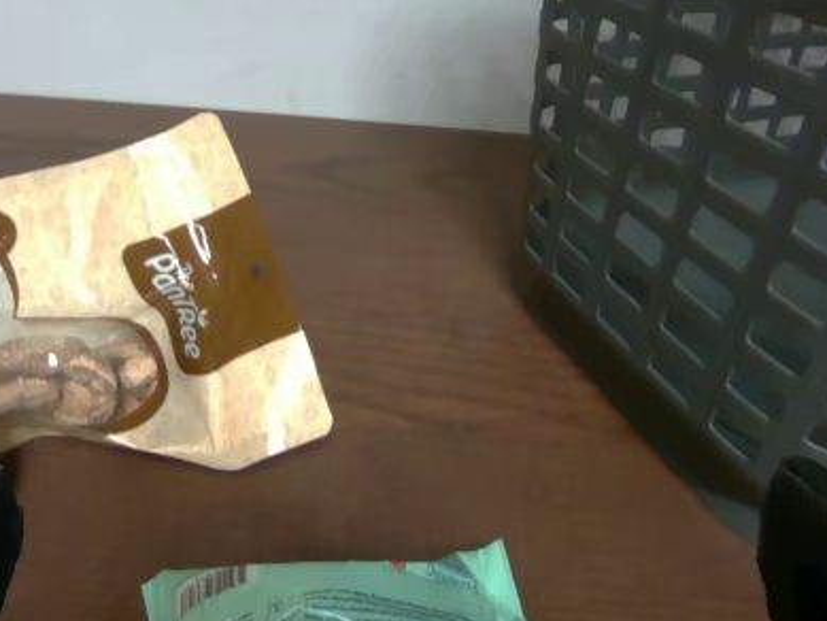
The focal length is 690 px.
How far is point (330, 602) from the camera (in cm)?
19.2
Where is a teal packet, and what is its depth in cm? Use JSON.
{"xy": [447, 600], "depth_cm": 20.3}
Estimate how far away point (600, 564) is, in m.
0.262
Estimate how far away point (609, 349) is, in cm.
33.4
